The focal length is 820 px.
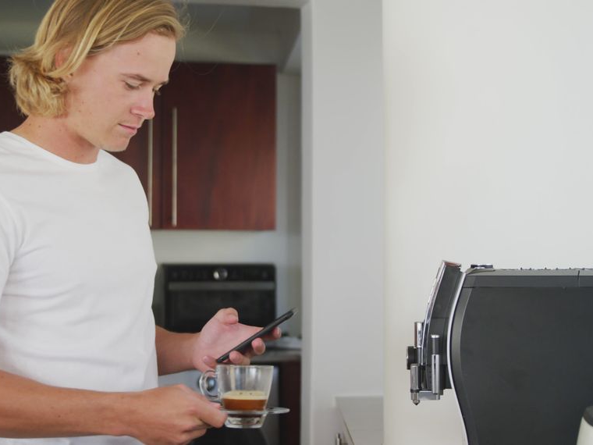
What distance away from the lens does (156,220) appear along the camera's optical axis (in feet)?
13.6

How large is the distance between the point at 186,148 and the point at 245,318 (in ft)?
2.99

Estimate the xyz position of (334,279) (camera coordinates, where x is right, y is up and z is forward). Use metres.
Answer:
(0.14, -0.21, 2.98)

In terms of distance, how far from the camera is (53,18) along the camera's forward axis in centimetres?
132

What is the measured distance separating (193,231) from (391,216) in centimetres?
318

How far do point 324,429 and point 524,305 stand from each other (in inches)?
75.3

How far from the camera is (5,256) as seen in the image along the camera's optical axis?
3.83ft

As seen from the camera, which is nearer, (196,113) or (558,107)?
(558,107)

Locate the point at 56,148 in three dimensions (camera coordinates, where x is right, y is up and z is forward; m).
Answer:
(-0.39, 0.12, 1.34)

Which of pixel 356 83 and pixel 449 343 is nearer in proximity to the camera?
pixel 449 343

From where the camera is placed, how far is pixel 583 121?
1416 mm

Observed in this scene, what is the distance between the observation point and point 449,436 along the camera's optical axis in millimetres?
1421

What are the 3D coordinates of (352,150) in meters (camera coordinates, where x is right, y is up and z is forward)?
(0.20, 0.26, 2.99)

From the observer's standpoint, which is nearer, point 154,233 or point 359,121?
point 359,121

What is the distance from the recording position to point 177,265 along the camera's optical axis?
14.1 ft

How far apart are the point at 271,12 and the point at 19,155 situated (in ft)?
9.59

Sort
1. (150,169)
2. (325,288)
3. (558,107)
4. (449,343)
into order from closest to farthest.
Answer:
(449,343) < (558,107) < (325,288) < (150,169)

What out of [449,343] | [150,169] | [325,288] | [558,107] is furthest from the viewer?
[150,169]

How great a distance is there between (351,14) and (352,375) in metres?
1.32

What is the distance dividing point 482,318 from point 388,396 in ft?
1.31

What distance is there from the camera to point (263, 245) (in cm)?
457

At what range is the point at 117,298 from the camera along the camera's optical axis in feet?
4.35

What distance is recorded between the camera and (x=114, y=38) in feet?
4.26
